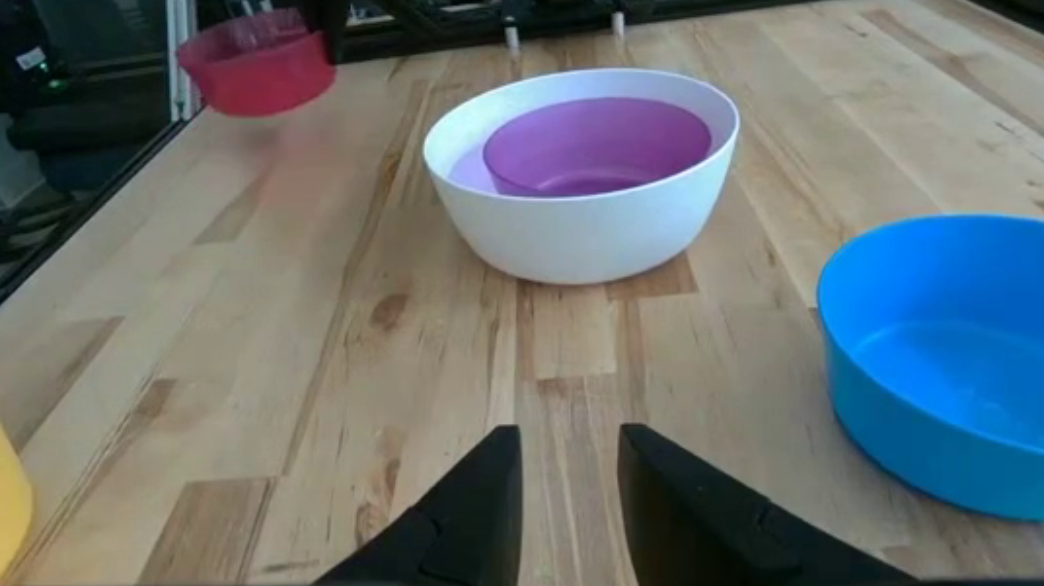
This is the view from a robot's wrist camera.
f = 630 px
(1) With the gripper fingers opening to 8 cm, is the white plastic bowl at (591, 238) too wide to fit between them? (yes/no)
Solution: yes
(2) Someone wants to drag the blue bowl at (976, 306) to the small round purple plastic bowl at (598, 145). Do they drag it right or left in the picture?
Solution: left
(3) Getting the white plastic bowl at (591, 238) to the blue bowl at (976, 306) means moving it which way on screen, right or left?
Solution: right
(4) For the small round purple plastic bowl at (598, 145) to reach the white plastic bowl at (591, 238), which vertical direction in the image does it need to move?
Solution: down
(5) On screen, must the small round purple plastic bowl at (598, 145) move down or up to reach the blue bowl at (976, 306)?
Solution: down
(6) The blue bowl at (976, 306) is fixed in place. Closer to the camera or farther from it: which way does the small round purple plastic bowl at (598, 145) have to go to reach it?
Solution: closer
